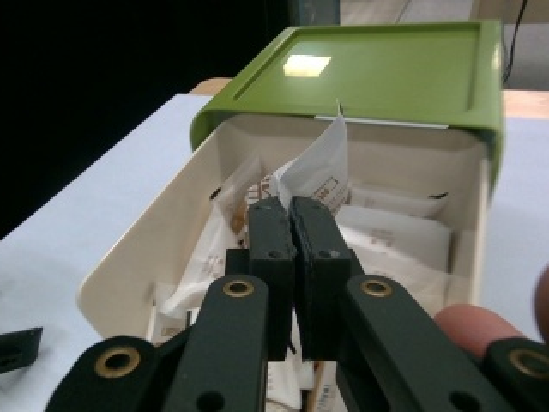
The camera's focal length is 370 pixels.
Please report the distance between the lens and the open cream plastic drawer located at 141,249.
A) 4 in B) 3 in C) 7 in
-> C)
What distance is the green lidded box located at 371,69 from the camera at?
A) 6 in B) 8 in
-> B)
Find the distance between the spot at 278,270 and the camera.
A) 3 in B) 2 in
-> A)
Between the spot at 381,81 and the spot at 124,268, which is at greater depth?
A) the spot at 381,81 B) the spot at 124,268
-> A)
Which lies at the greater depth: the spot at 424,124 or the spot at 404,236?
A) the spot at 424,124 B) the spot at 404,236
-> B)
Could you work out the distance between the green lidded box located at 371,69 and the open cream plastic drawer located at 141,249?
A) 4 in B) 6 in
-> B)
Does the gap between the lens and the spot at 69,162 exceed 20 in?
A) Yes B) No
-> A)
